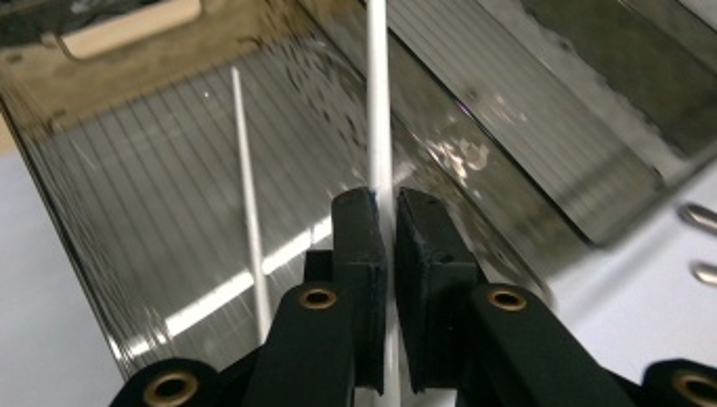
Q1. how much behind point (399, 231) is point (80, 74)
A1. 16.8cm farther.

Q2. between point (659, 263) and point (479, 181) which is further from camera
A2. That's point (659, 263).

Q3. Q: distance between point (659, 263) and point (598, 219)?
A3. I get 4.6cm.

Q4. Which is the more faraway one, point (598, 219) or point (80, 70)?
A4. Point (598, 219) is the farther one.

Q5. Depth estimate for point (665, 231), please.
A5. 30.9cm, roughly.

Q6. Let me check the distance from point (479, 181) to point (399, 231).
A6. roughly 15.9cm

